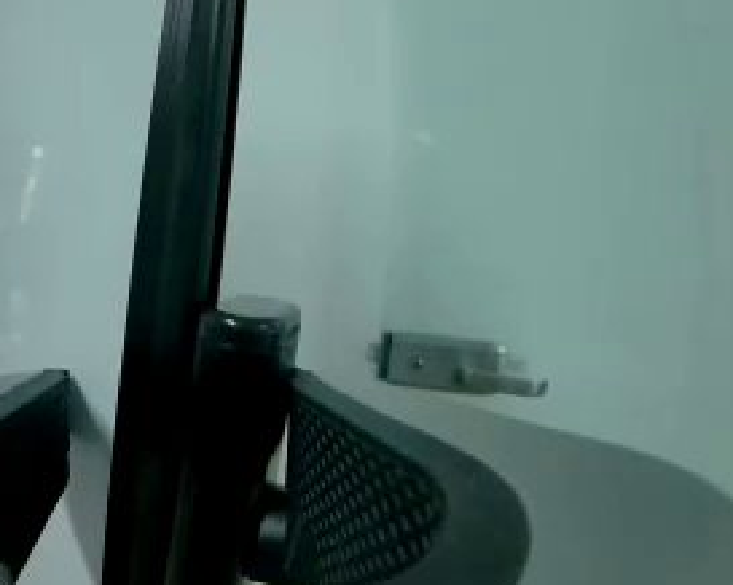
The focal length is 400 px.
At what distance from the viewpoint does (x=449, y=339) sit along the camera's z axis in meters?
0.61

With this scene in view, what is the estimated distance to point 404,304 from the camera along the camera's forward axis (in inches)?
24.93

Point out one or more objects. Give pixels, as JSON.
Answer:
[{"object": "black stand post", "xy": [248, 398]}]

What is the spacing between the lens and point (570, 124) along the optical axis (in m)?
0.57

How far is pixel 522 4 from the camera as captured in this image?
0.55 m

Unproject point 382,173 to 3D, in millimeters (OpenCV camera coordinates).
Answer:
(30, -177, 621)

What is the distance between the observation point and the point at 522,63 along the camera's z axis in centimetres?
56.3

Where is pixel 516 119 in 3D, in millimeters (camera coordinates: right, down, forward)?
(227, -230, 574)

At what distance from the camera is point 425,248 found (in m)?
0.62

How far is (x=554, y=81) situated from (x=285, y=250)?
46.6 centimetres

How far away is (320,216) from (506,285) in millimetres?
279

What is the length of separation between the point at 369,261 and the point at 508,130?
10.85 inches

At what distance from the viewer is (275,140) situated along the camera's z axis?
58.7cm

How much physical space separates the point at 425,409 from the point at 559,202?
0.33 metres

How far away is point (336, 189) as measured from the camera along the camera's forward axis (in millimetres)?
615
